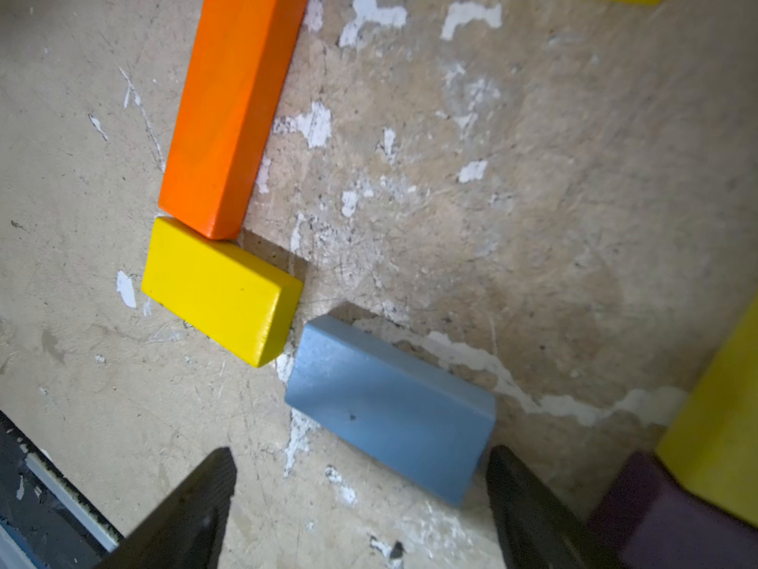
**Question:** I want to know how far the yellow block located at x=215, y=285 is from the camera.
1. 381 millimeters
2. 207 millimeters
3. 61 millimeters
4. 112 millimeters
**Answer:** 4.

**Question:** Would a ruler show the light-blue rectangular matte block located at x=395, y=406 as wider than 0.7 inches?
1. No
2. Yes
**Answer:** 2.

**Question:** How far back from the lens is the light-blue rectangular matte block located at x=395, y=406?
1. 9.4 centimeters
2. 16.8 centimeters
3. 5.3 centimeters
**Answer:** 1.

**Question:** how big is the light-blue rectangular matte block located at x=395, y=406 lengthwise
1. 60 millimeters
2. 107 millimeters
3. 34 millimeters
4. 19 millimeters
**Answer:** 1.

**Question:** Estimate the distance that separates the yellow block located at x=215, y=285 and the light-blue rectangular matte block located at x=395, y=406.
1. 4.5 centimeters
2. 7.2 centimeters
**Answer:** 2.

